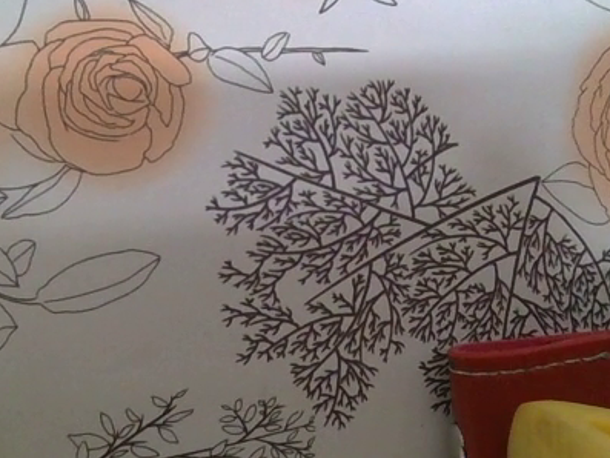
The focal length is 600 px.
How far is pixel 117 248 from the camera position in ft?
0.317

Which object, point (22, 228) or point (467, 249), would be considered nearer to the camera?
point (22, 228)

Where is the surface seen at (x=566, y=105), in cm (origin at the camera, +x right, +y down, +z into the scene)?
(4.9, -2.4, 11.7)

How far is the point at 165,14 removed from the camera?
98mm

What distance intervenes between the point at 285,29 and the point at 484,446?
7.7cm

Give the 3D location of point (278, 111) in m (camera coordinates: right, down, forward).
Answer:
(-0.005, -0.020, 0.103)

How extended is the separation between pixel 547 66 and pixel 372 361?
0.064 m

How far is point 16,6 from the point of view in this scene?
91 mm

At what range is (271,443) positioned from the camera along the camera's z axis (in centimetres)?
10.4

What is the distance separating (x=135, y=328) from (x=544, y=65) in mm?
89

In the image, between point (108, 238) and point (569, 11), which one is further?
point (569, 11)

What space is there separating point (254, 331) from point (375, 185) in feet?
0.109

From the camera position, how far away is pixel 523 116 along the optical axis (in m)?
0.115

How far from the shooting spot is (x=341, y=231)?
0.349ft

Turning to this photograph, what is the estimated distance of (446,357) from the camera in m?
0.112

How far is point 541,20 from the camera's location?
4.56 inches

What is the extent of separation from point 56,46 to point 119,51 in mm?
10

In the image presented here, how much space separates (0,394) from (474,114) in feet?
0.311

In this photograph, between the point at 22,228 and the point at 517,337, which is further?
the point at 517,337

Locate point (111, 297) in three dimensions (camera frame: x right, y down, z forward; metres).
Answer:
(-0.032, 0.011, 0.096)

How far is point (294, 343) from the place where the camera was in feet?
0.343
